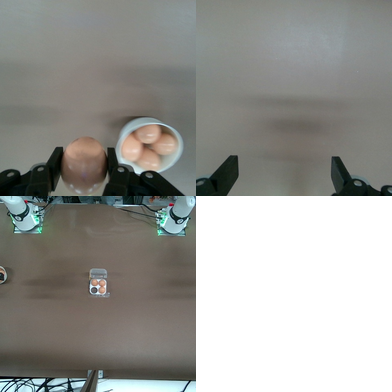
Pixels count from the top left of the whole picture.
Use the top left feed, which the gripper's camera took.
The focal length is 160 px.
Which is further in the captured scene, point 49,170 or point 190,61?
point 190,61

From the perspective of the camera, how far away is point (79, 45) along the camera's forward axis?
0.269 meters

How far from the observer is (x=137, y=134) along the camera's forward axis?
287mm

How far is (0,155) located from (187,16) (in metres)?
0.462

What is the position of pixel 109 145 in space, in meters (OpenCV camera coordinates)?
(0.024, 0.104, 0.344)

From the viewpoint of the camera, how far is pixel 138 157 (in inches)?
11.63

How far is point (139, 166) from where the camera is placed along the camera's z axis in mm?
302

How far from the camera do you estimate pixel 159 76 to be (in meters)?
0.289

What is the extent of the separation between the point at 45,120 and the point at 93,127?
100 millimetres

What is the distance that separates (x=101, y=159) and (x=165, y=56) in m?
0.215

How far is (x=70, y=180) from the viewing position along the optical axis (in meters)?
0.137

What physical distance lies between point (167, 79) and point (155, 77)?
24 mm

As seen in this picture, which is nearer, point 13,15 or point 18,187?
point 18,187

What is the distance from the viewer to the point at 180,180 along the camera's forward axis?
38.2 cm

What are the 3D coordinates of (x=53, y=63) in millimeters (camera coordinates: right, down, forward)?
(-80, -62, 280)

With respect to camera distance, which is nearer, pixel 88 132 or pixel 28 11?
pixel 28 11

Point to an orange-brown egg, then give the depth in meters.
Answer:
[83, 163], 0.140 meters

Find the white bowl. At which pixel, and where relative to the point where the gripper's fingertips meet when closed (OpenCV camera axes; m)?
(128,127), offset (0.070, -0.004, 0.140)

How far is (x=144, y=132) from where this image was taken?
0.921 ft
